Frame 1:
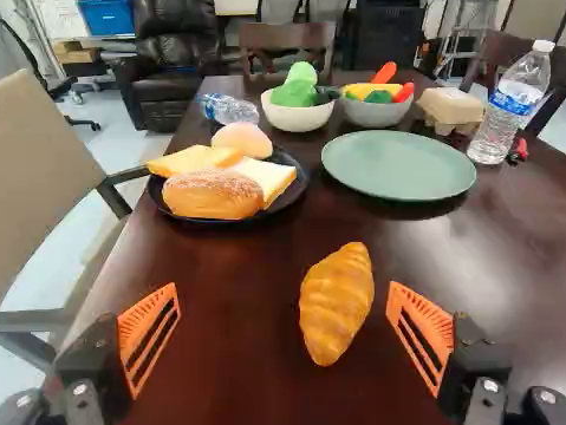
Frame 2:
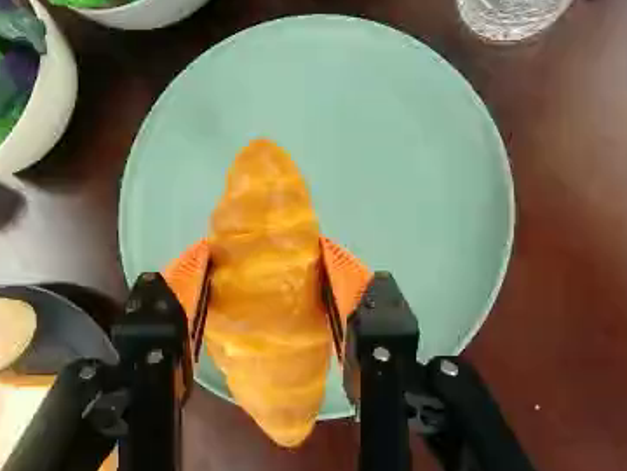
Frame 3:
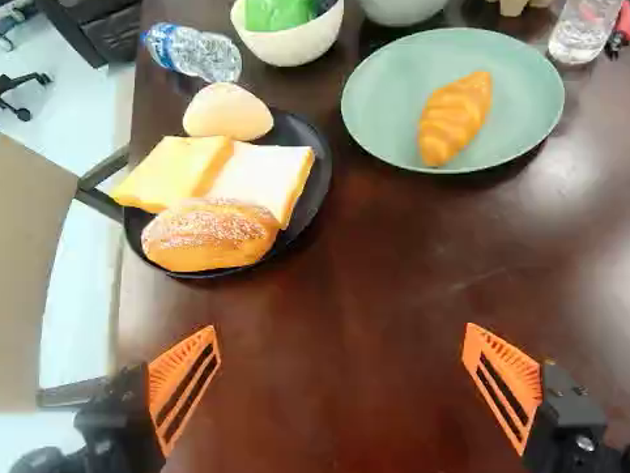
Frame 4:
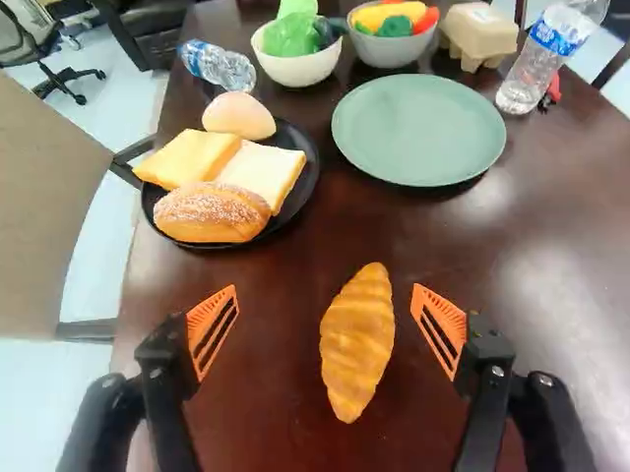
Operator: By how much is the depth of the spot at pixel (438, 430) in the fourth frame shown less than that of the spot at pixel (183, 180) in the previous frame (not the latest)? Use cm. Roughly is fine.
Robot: 17 cm
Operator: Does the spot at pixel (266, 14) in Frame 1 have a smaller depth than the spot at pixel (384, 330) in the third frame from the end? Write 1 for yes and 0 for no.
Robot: 0
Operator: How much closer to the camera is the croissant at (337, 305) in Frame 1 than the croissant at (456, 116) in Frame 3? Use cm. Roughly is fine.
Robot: 9 cm
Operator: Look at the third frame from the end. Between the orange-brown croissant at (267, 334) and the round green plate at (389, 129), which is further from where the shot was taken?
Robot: the round green plate
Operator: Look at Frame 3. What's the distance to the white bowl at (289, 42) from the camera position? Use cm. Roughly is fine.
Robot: 46 cm
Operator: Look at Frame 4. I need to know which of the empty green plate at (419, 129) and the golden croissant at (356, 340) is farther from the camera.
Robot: the empty green plate
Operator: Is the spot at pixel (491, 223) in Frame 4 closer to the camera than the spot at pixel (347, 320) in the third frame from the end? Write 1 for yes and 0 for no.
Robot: 0
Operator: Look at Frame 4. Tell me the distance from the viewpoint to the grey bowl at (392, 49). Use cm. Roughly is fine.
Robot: 41 cm
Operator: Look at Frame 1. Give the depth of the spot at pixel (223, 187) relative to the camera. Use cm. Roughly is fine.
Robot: 34 cm
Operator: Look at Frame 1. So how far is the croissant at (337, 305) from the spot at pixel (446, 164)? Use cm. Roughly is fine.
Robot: 40 cm
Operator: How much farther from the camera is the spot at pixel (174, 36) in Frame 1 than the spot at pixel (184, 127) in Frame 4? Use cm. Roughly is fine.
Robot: 217 cm
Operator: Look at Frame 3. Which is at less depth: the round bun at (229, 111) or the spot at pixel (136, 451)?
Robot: the spot at pixel (136, 451)
